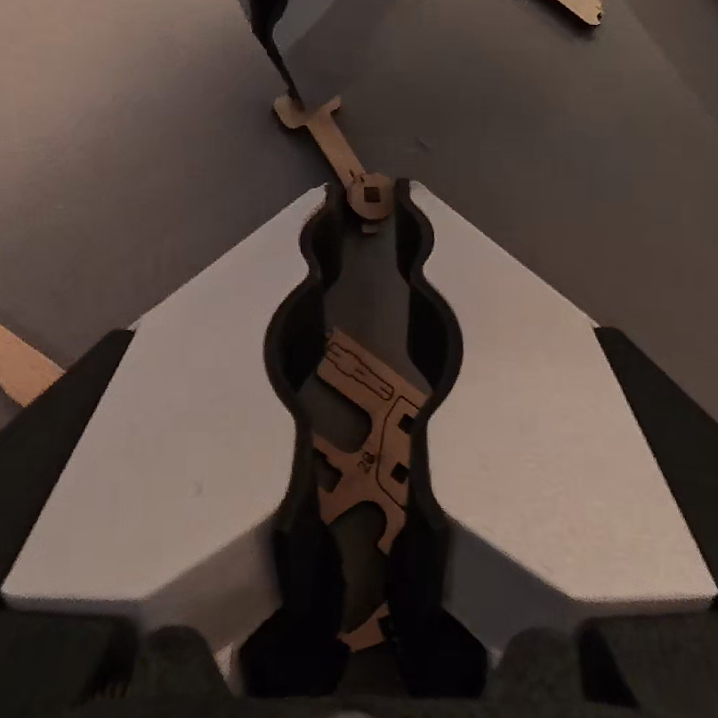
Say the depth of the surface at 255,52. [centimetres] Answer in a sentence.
The surface at 255,52 has a depth from the camera of 15.0cm.
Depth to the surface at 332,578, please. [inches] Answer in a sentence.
The range from the camera to the surface at 332,578 is 5.7in.
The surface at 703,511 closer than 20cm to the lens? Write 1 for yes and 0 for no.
1
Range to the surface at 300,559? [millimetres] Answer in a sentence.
The surface at 300,559 is at a depth of 79mm.
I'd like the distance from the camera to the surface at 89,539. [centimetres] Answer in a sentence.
Seen from the camera, the surface at 89,539 lies at a depth of 7.3cm.
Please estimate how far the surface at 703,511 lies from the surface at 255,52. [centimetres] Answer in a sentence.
The straight-line distance between the surface at 703,511 and the surface at 255,52 is 12.6cm.
